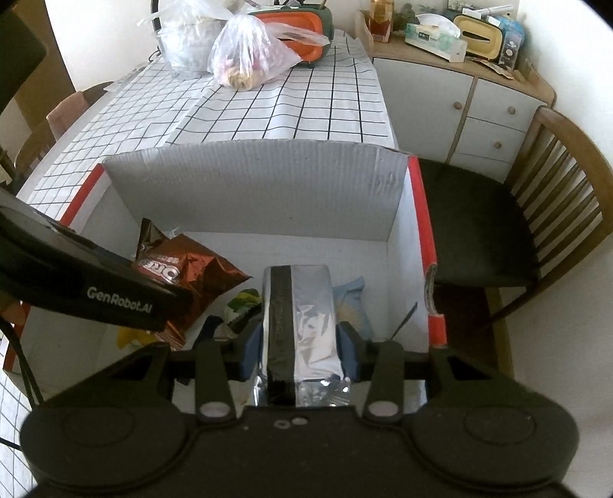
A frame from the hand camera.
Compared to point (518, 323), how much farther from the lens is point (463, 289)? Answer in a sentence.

I'd say 22.0 centimeters.

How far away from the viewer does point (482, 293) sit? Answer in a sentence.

I'd estimate 96.4 centimeters.

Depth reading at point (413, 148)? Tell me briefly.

Looks like 77.4 centimeters.

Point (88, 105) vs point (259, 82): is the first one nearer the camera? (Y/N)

N

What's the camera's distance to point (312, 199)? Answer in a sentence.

I'd estimate 23.5 centimeters.

